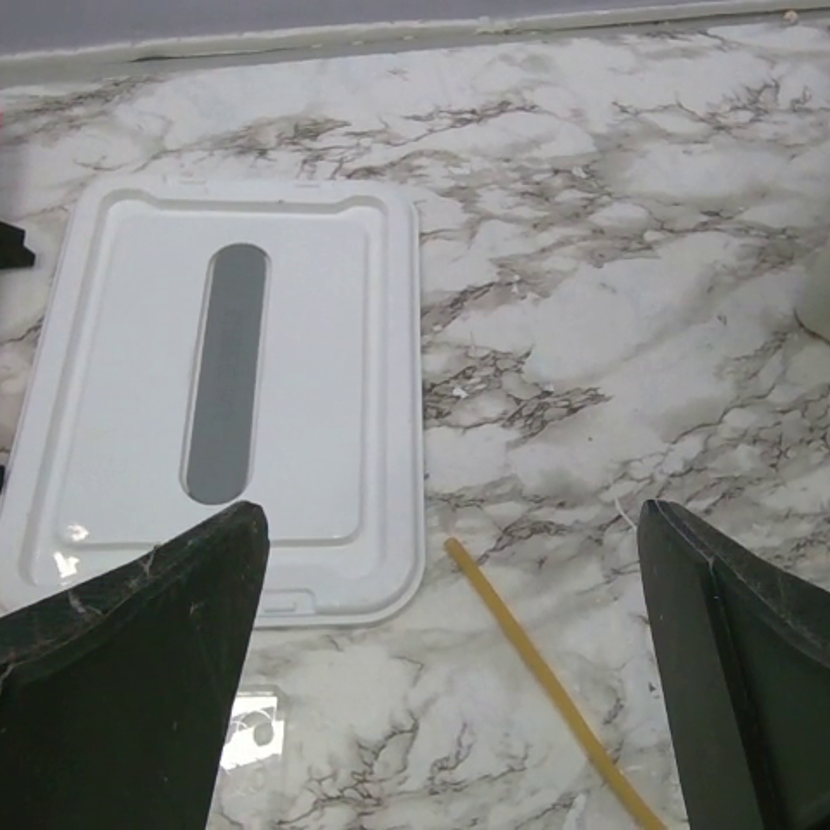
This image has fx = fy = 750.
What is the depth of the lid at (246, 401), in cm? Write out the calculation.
True span: about 21.1 cm
Edges: (28, 398), (420, 405)
Span in pixels = sqrt((420 - 28)^2 + (405 - 398)^2) = 392 px
Depth = focal length * true span / span in pixels = 750 * 21.1 / 392 = 40.4 cm
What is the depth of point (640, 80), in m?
0.596
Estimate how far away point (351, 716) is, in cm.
36.2
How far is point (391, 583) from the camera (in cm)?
37.8
